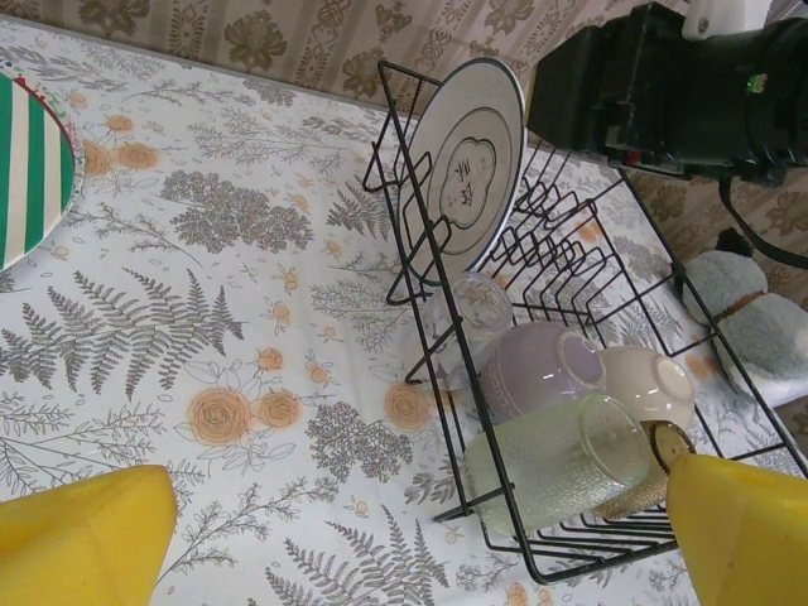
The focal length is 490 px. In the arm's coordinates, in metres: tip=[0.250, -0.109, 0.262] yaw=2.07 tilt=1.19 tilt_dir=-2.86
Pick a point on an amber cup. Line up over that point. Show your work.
Amber cup: pixel (663, 445)
Spot straight below the gripper: below the picture
Error right in the picture ≈ 0.290 m
Error up in the picture ≈ 0.115 m
Picture right, in the arm's axes = (cos(yaw), sin(yaw)) = (cos(2.07), sin(2.07)) = (-0.479, 0.878)
Picture up, in the arm's axes = (-sin(yaw), cos(yaw)) = (-0.878, -0.479)
Move = error right * picture right + error up * picture up = 0.290 * (-0.479, 0.878) + 0.115 * (-0.878, -0.479) = (-0.240, 0.200) m
Target = tip + move = (0.250, -0.109) + (-0.240, 0.200) = (0.010, 0.091) m
Distance to move = sqrt((-0.240)^2 + 0.200^2) = 0.312 m
Lined up to begin with (within 0.02 m)? 0.312 >= 0.02, so no
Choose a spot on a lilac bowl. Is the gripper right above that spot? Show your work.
Lilac bowl: pixel (543, 366)
Spot straight below the gripper: below the picture
Error right in the picture ≈ 0.203 m
Error up in the picture ≈ 0.172 m
Picture right, in the arm's axes = (cos(yaw), sin(yaw)) = (cos(2.07), sin(2.07)) = (-0.479, 0.878)
Picture up, in the arm's axes = (-sin(yaw), cos(yaw)) = (-0.878, -0.479)
Move = error right * picture right + error up * picture up = 0.203 * (-0.479, 0.878) + 0.172 * (-0.878, -0.479) = (-0.248, 0.096) m
Target = tip + move = (0.250, -0.109) + (-0.248, 0.096) = (0.002, -0.013) m
Distance to move = sqrt((-0.248)^2 + 0.096^2) = 0.266 m
Lined up (within 0.02 m)? 0.266 >= 0.02, so no
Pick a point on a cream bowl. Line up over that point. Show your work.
Cream bowl: pixel (650, 385)
Spot straight below the gripper: below the picture
Error right in the picture ≈ 0.323 m
Error up in the picture ≈ 0.183 m
Picture right, in the arm's axes = (cos(yaw), sin(yaw)) = (cos(2.07), sin(2.07)) = (-0.479, 0.878)
Picture up, in the arm's axes = (-sin(yaw), cos(yaw)) = (-0.878, -0.479)
Move = error right * picture right + error up * picture up = 0.323 * (-0.479, 0.878) + 0.183 * (-0.878, -0.479) = (-0.315, 0.196) m
Target = tip + move = (0.250, -0.109) + (-0.315, 0.196) = (-0.065, 0.087) m
Distance to move = sqrt((-0.315)^2 + 0.196^2) = 0.371 m
Lined up to begin with (within 0.02 m)? 0.371 >= 0.02, so no
